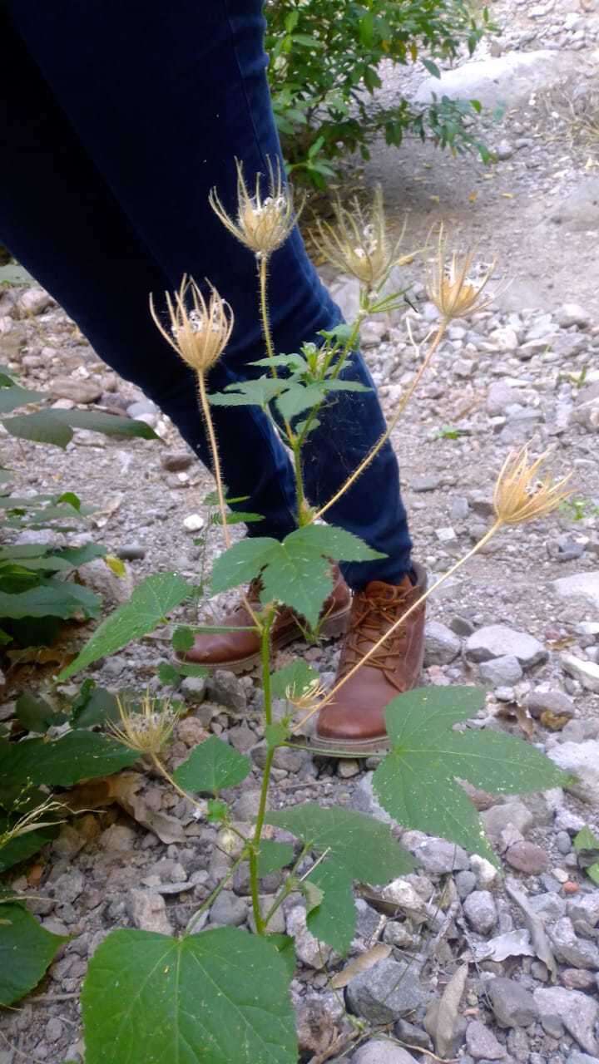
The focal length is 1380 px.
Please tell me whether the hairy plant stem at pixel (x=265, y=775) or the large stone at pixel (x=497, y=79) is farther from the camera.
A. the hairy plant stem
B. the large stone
B. the large stone

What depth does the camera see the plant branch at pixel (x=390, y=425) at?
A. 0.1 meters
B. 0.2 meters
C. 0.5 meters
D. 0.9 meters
D. 0.9 meters

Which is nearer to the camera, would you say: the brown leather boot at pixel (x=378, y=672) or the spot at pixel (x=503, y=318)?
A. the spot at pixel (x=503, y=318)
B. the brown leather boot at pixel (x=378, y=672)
B. the brown leather boot at pixel (x=378, y=672)

